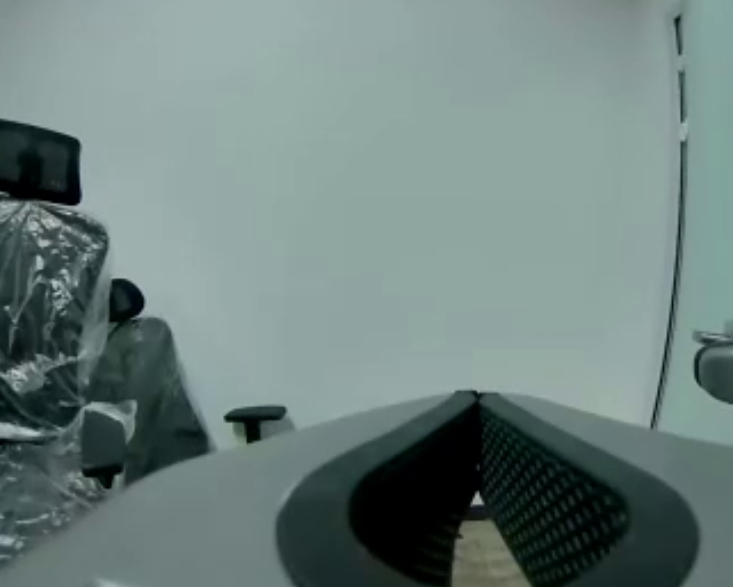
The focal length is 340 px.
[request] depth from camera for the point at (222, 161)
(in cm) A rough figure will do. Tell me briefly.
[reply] The range from the camera to the point at (222, 161) is 119 centimeters.
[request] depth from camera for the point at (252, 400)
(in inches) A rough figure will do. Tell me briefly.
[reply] From the viewpoint of this photo, the point at (252, 400) is 50 inches away.
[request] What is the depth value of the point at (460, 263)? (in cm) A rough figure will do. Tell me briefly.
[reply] The z-distance from the camera to the point at (460, 263) is 121 centimeters.
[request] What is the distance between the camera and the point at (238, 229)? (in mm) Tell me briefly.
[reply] From where the picture was taken, the point at (238, 229) is about 1217 millimeters away.
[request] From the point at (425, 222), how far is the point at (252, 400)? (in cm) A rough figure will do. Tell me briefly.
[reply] A string stretched from the point at (425, 222) to the point at (252, 400) would measure 89 centimeters.
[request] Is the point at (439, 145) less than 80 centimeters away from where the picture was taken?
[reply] No
